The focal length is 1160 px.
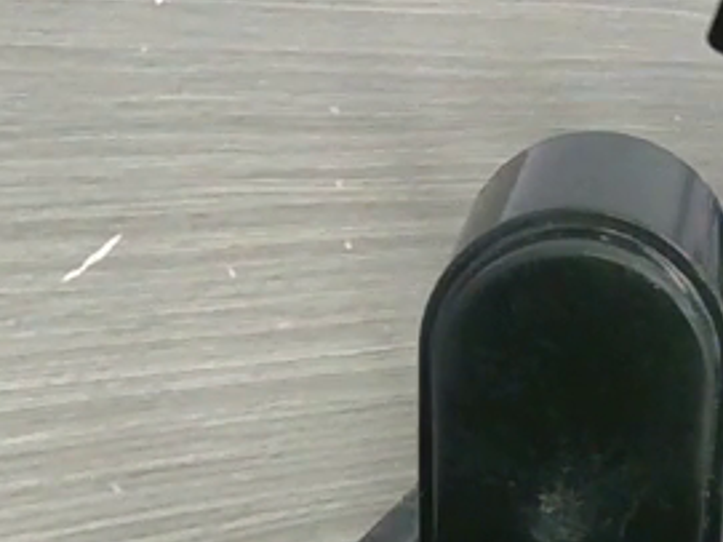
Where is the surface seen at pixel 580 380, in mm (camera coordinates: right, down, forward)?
(17, 8, 88)

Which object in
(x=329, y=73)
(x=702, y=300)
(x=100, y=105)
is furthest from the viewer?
(x=329, y=73)

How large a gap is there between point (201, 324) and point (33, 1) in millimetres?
143

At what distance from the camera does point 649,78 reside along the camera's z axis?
1.670 ft

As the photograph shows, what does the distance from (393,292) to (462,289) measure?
31.3cm

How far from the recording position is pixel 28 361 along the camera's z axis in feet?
1.171

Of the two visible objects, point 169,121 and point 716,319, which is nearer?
point 716,319

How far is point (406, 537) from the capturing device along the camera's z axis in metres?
0.124

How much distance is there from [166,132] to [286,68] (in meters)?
0.059

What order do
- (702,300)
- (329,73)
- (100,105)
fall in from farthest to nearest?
(329,73) → (100,105) → (702,300)

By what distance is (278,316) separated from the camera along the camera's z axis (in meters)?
0.387

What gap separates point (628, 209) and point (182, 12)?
0.392 m

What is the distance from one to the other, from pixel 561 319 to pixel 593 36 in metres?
0.452

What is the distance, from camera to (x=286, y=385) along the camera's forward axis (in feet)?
1.219

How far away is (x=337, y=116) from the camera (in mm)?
448

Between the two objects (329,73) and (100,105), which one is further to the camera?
(329,73)

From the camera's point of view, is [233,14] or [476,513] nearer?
[476,513]

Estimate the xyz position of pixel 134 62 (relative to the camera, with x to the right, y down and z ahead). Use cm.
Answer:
(-7.7, -7.2, 43.8)

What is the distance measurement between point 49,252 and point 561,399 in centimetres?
31.3

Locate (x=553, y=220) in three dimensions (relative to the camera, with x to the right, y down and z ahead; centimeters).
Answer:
(1.5, -0.4, 8.7)

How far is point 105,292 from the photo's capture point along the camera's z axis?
0.378 meters

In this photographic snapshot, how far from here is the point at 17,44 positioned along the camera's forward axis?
1.410ft

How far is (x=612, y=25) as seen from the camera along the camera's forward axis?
525 millimetres
